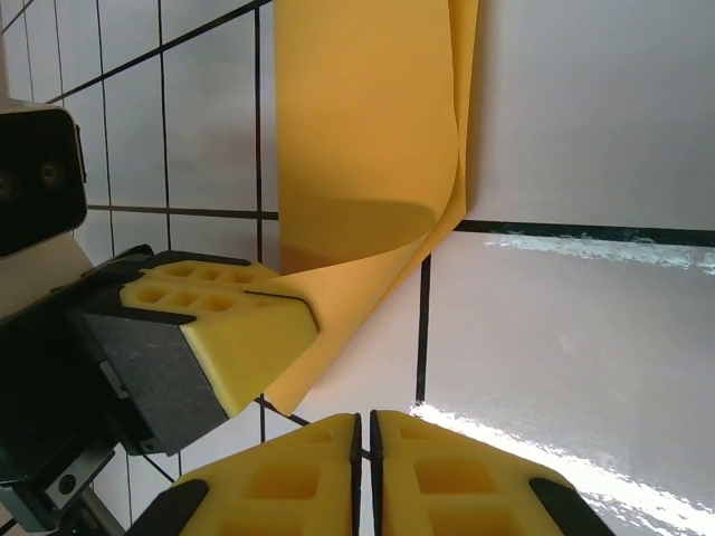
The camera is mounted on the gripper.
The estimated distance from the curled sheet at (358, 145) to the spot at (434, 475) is 5.2 inches.
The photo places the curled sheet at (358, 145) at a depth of 6.9 inches.
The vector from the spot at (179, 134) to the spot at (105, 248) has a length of 6.2 inches.
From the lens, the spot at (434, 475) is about 2.8 inches away.
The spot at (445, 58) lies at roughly 5.7 inches from the camera.
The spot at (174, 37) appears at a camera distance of 10.3 inches.
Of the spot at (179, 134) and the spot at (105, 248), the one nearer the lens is the spot at (179, 134).
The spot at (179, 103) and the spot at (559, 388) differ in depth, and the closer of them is the spot at (559, 388).
